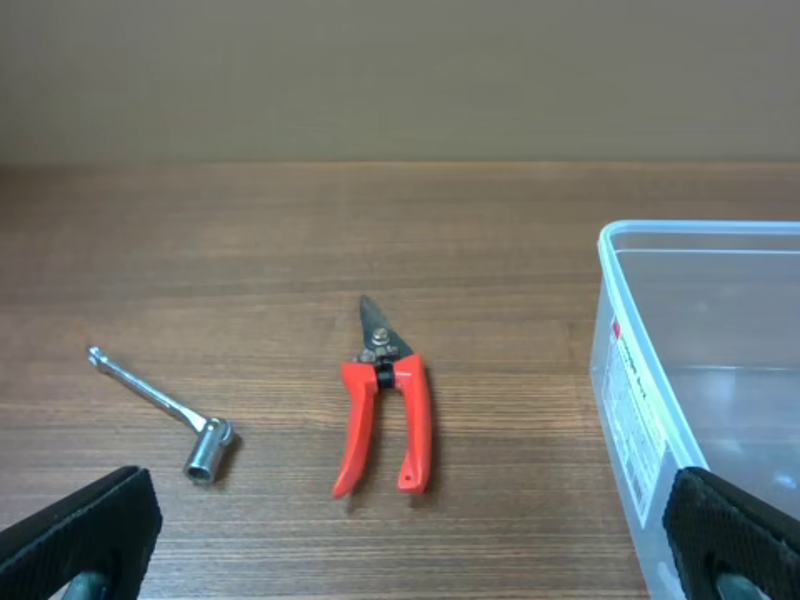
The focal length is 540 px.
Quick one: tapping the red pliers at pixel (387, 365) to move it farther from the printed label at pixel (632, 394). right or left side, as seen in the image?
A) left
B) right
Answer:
B) right
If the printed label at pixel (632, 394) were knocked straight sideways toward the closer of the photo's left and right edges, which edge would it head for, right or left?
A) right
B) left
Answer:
A) right
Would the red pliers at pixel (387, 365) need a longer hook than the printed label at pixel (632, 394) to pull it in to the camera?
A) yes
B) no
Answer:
A) yes
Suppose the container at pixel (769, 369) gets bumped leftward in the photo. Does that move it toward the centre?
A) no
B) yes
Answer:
B) yes
